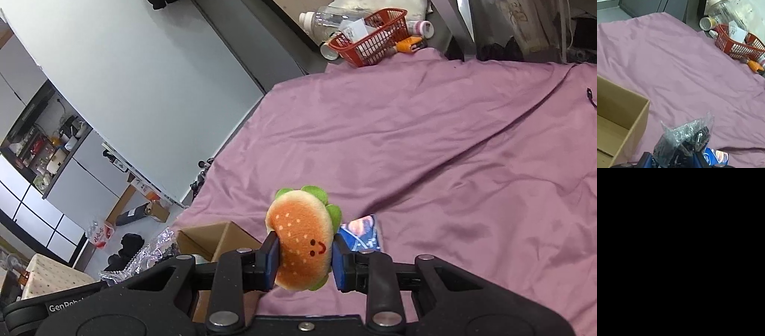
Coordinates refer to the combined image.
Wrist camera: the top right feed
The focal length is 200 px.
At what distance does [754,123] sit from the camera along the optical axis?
49.2cm

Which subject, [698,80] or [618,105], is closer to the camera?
[618,105]

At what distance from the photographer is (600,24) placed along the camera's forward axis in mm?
563

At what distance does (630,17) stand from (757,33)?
1.091m

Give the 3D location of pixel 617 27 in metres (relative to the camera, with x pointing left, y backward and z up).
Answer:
(0.192, -0.579, 0.178)

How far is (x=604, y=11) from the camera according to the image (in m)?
1.516

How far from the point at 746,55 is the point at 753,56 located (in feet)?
0.137

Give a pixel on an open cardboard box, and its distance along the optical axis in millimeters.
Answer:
(627, 115), 338 millimeters

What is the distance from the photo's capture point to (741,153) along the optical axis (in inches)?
15.95

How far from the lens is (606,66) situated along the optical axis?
0.454m

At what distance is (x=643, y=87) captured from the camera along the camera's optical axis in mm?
451

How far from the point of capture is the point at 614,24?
0.584 meters

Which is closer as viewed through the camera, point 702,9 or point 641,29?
point 641,29

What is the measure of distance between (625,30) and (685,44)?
0.194 m

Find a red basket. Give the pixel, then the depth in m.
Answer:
[740,47], 0.699 m

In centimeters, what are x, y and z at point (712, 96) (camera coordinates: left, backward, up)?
(-8.0, -50.9, -3.0)

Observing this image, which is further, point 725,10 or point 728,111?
point 725,10

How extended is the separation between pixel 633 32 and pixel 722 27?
1.155ft

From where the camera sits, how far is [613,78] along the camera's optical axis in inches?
17.18
